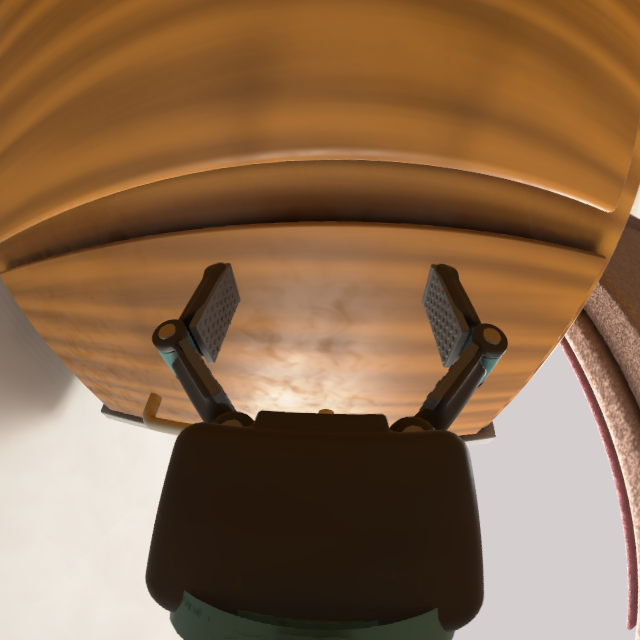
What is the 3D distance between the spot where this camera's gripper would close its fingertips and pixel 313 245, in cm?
5.1

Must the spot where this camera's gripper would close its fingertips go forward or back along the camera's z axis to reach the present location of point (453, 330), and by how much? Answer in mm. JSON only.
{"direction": "back", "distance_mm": 35}

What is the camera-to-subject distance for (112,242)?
17.8 cm

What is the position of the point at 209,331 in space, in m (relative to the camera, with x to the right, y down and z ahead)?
(-0.046, 0.005, 0.109)

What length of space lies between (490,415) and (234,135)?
0.455 m

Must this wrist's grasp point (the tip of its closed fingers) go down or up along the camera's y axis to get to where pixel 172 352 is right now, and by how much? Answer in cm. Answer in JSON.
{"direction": "down", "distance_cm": 3.2}

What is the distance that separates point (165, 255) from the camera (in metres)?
0.184

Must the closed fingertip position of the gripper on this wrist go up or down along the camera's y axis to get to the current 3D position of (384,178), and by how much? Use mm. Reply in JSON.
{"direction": "up", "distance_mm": 70}

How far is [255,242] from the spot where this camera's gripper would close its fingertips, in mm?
71

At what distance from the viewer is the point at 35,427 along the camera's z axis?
33.9 cm

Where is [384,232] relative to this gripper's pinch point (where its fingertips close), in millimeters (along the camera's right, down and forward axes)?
(36, -36, 31)

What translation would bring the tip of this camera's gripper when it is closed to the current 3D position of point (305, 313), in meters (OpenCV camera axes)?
(-0.017, 0.014, 0.085)

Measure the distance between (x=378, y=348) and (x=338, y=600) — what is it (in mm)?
223

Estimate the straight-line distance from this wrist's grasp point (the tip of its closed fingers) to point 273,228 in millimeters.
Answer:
62

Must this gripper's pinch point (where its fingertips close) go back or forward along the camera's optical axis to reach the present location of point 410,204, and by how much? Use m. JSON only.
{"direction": "forward", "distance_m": 0.032}

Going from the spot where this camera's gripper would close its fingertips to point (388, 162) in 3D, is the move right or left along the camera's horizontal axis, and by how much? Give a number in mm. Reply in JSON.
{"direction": "right", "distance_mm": 37}

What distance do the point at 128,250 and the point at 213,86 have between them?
143 mm

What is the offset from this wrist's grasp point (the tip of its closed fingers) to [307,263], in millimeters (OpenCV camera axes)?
(-14, -19, 51)

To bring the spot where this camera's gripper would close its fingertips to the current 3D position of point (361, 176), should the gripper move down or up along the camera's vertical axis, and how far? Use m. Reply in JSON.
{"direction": "up", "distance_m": 0.071}

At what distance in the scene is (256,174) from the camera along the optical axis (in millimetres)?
158
